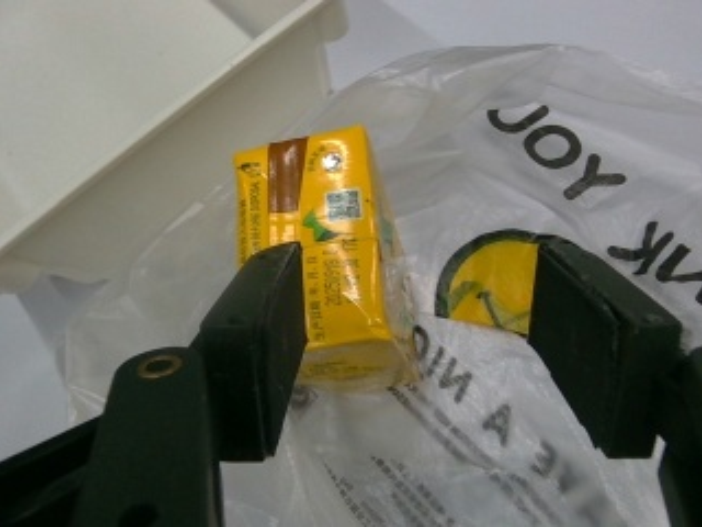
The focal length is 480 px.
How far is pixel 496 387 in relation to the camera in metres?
0.203

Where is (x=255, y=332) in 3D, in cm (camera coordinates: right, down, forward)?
(-1.4, 1.0, 7.2)

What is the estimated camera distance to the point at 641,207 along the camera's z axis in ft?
0.690

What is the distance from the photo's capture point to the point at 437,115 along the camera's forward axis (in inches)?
7.04

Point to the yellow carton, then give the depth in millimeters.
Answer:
[327,253], 125 millimeters

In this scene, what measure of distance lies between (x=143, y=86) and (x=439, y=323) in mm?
233

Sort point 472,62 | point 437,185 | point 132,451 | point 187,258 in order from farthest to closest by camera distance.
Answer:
1. point 437,185
2. point 187,258
3. point 472,62
4. point 132,451

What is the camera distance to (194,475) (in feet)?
0.173

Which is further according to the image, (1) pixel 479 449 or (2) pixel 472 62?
(1) pixel 479 449

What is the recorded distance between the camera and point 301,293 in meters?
0.116

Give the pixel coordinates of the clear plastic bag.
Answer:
(630, 220)

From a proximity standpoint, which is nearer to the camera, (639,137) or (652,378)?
(652,378)

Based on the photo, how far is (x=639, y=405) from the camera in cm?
7.1

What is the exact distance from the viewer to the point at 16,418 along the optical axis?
0.246 metres

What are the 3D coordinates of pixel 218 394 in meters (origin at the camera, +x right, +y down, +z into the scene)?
(-0.020, 0.020, 0.074)

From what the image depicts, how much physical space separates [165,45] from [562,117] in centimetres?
24.8

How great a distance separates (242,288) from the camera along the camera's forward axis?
8.4cm

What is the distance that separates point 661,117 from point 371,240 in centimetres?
15.2

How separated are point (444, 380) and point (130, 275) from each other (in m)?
0.134
